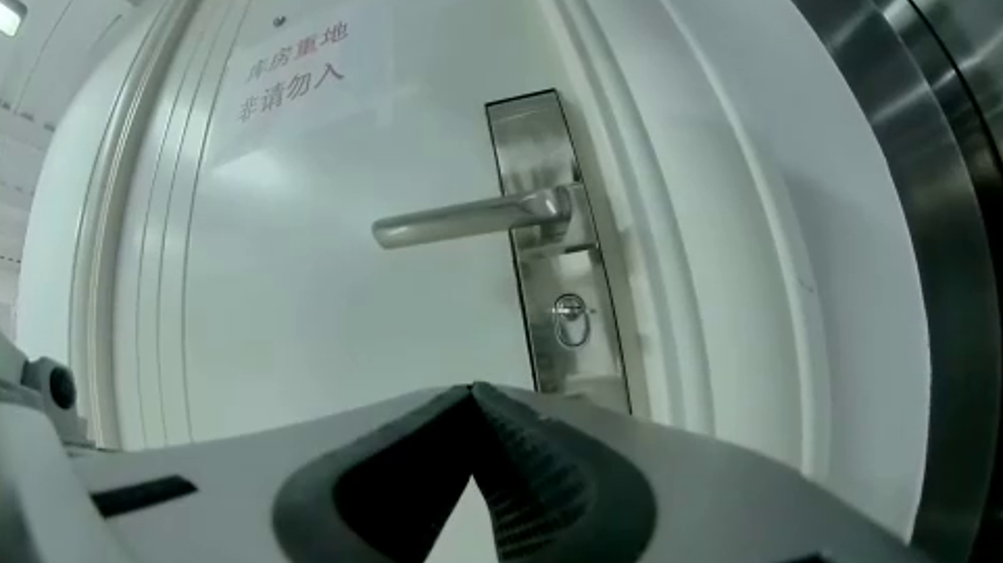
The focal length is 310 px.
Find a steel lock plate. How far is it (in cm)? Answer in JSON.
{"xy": [543, 157], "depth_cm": 26.0}
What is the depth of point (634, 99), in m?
0.224
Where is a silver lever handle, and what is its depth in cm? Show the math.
Pixel: (470, 219)
Edge pixels: (375, 233), (570, 202)
Apparent span = √((570 - 375)² + (233 - 202)²) = 197 px
True span ≈ 12.9 cm
Distance from the camera = focal length × true span / apparent span = 310 × 12.9 / 197 = 20.3 cm
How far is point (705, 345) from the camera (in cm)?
17.4
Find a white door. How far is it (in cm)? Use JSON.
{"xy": [288, 267], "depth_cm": 29.8}
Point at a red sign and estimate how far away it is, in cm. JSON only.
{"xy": [297, 63], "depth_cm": 37.4}
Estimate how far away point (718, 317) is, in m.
0.174
